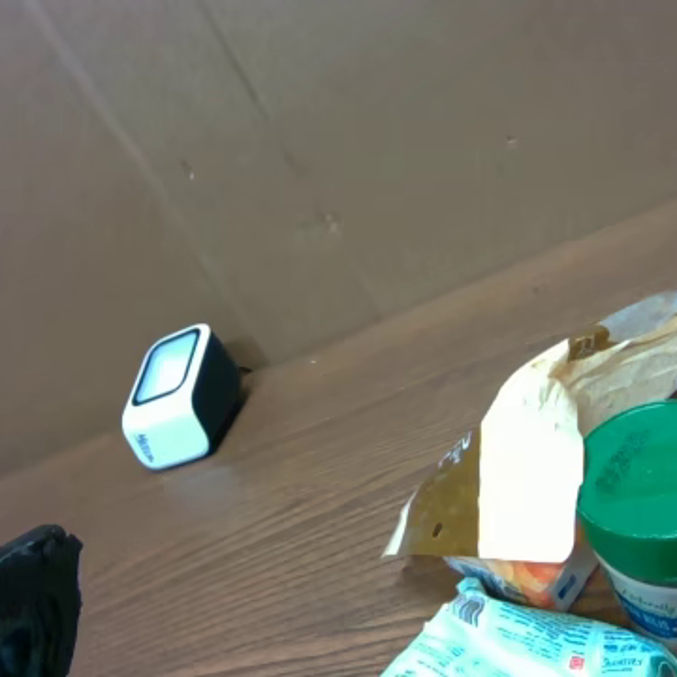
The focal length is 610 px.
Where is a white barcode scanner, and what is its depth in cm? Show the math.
Position in the image: (181, 405)
Endpoints: (155, 469), (210, 332)
Size in the image = sqrt((210 - 155)^2 + (469 - 332)^2) = 148 px
Physical size: about 14.5 cm
Depth = focal length * physical size / size in the image = 610 * 14.5 / 148 = 59.8 cm
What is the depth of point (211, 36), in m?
0.546
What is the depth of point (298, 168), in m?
0.598
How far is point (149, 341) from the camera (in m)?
0.722
